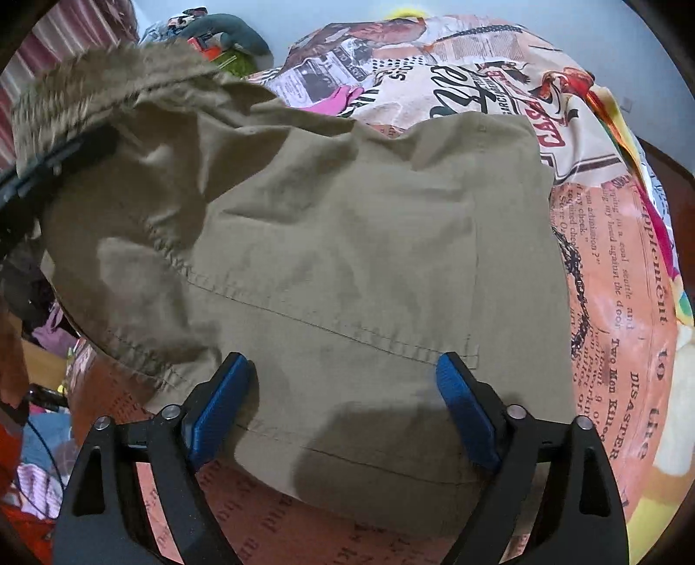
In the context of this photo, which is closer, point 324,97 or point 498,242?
point 498,242

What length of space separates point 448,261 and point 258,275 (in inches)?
4.16

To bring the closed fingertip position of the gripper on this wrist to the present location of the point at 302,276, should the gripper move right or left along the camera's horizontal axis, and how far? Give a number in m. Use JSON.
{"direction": "left", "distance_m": 0.021}

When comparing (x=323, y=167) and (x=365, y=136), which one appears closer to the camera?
(x=323, y=167)

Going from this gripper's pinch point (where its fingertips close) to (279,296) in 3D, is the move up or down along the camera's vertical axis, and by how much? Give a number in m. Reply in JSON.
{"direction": "up", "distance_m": 0.032}

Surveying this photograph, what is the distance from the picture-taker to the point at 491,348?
0.378ft

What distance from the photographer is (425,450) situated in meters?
0.093

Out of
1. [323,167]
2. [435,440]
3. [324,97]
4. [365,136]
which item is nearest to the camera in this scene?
[435,440]

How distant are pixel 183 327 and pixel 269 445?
0.075 metres

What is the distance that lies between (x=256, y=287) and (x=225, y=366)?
5.1 centimetres

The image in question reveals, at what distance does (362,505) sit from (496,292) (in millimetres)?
126

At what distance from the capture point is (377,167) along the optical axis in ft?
0.630

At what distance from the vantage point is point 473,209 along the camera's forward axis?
162mm

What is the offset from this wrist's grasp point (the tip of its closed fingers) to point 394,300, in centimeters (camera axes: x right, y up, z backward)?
(2.6, 3.0, -0.3)

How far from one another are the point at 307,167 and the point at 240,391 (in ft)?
0.504

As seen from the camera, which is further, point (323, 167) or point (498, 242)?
point (323, 167)

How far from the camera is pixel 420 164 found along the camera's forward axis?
196mm

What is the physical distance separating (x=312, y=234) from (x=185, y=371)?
10.5 cm

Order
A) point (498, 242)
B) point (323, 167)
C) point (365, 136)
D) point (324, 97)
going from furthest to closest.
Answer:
point (324, 97)
point (365, 136)
point (323, 167)
point (498, 242)

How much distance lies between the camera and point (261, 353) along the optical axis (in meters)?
0.120

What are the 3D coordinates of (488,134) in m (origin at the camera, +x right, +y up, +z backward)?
(0.133, 0.138, -0.185)

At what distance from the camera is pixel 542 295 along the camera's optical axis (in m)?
0.126

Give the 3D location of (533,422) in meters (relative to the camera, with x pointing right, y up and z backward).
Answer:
(0.061, -0.043, -0.061)

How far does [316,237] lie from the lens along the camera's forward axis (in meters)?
0.154

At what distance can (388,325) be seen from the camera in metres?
0.126

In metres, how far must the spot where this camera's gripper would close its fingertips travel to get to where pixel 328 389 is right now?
0.020

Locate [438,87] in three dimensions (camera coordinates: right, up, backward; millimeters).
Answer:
(119, 244, -242)
